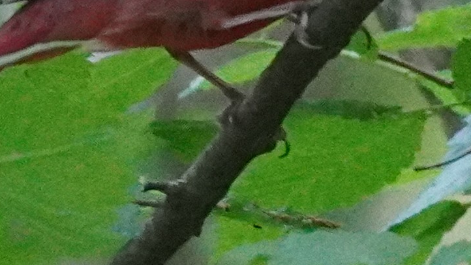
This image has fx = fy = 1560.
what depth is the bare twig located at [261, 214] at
49.7 centimetres
